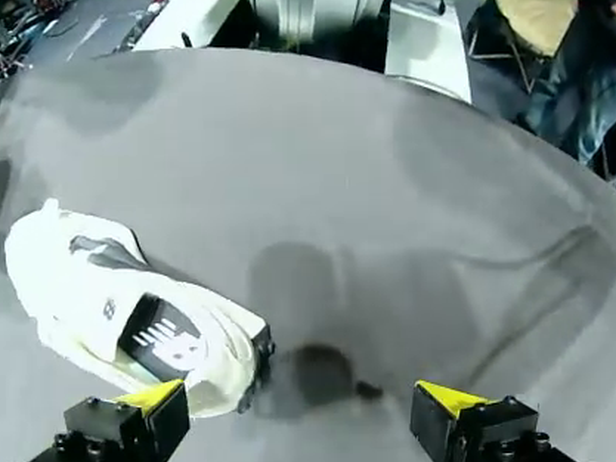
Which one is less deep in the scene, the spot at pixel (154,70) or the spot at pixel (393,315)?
The spot at pixel (393,315), by the look of it.

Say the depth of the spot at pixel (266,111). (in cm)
About 30.8 centimetres.

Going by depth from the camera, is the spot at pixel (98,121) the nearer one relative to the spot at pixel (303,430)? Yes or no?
no

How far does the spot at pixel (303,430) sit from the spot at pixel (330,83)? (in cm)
Estimated: 34.9 centimetres.

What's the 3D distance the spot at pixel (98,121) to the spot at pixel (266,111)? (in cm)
It's about 21.0 centimetres.

